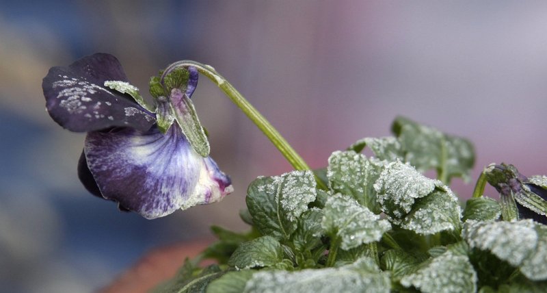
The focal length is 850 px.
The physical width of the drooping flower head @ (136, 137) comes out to 4.3 cm.
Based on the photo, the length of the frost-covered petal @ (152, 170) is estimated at 3.1 cm.
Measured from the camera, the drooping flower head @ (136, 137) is 17.3 cm away.
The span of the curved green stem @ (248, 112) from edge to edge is 0.2 cm.
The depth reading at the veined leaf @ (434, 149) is 23.9 cm.
